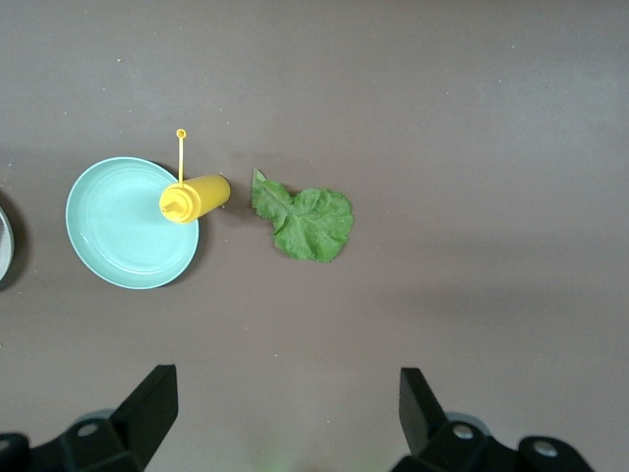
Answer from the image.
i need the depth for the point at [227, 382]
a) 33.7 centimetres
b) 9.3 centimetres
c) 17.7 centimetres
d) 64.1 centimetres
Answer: d
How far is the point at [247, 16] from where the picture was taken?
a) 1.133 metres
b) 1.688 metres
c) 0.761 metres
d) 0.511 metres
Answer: d
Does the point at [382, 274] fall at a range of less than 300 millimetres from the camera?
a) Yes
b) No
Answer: b
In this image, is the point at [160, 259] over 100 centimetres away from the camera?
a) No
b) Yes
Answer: a
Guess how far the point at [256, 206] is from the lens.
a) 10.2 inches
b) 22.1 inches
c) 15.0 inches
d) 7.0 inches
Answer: b
